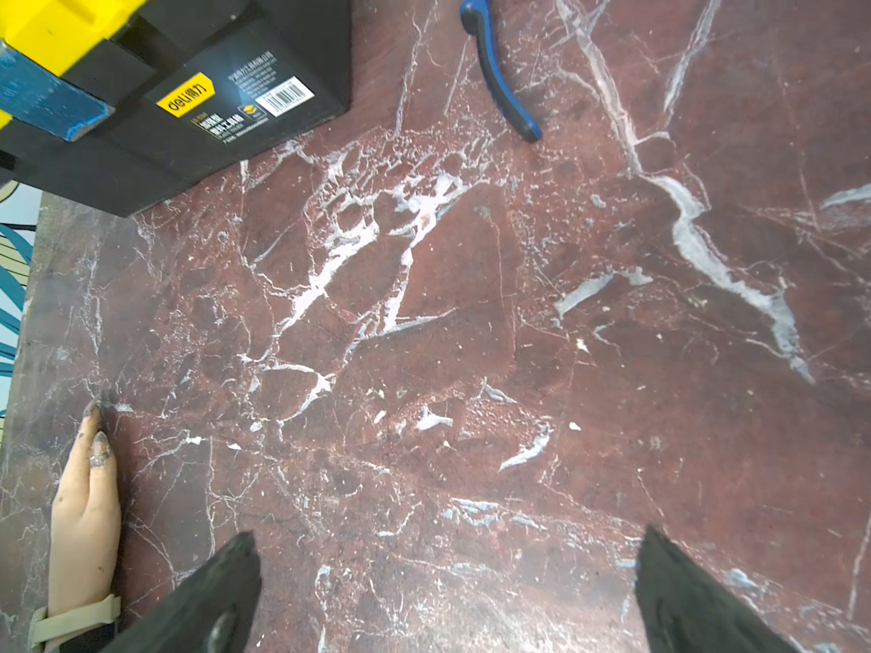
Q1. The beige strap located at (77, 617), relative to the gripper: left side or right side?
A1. left

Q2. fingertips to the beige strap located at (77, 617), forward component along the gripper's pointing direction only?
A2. 0.115 m

